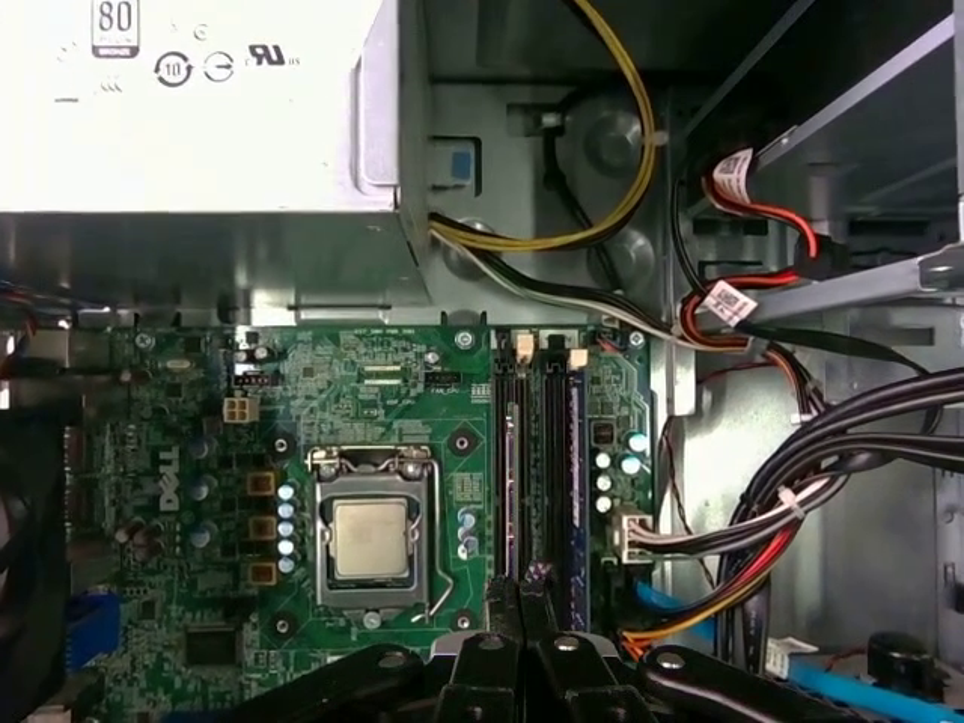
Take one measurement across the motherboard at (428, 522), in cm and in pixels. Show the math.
Actual size ≈ 21.8 cm
Opposite edges: (88, 526), (623, 521)
Size in pixels = √((623 - 88)² + (526 - 521)²) = 535 px
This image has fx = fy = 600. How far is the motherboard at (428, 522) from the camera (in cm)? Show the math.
Depth = focal length × actual size / size in pixels = 600 × 21.8 / 535 = 24.4 cm
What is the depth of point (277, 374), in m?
0.248
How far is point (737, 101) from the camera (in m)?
0.212
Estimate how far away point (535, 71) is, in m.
0.252
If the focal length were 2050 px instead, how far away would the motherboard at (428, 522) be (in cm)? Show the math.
Depth = focal length × actual size / size in pixels = 2050 × 21.8 / 535 = 83.5 cm
